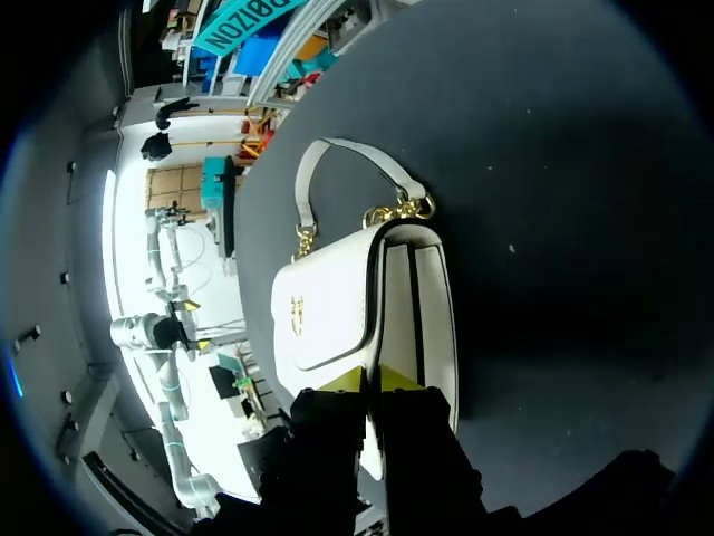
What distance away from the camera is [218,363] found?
280.9 centimetres

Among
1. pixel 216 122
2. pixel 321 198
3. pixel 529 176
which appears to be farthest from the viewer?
pixel 216 122

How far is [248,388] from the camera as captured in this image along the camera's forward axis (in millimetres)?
1745

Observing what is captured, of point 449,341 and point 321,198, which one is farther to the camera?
point 321,198

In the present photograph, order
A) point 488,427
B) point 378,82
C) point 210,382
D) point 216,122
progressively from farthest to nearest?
point 210,382 → point 216,122 → point 378,82 → point 488,427

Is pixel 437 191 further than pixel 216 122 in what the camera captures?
No

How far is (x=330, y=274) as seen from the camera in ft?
0.460

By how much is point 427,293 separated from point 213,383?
3748 mm

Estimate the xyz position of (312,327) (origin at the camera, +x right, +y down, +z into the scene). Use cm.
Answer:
(-3.8, 3.4, 15.3)

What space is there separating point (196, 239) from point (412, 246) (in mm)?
3290

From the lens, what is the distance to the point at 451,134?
11.7cm

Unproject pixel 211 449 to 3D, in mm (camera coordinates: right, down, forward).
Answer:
(-2706, 2949, 2516)

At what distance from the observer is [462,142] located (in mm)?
113

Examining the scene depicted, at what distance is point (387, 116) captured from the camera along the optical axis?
0.503ft

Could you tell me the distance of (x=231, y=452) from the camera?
108.21 inches

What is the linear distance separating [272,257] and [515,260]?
40.6 centimetres

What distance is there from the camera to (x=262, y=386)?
1879mm

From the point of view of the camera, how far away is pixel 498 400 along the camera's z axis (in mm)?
115

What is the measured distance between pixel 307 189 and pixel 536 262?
0.253 m

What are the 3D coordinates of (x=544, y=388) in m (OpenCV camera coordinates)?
(0.095, 0.060, 0.091)

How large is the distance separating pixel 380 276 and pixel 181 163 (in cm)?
375.0

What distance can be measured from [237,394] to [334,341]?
149.73 inches

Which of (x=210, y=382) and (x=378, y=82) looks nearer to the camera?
(x=378, y=82)
